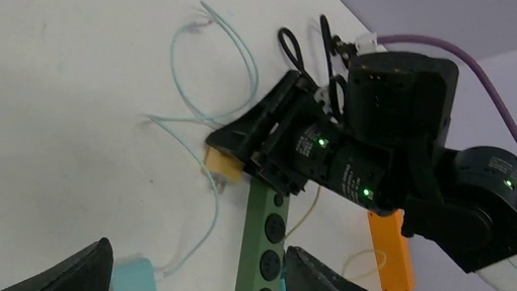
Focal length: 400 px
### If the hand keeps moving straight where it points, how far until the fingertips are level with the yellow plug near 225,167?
around 23.6 cm

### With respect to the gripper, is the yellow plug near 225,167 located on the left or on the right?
right

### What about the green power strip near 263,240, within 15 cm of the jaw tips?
no

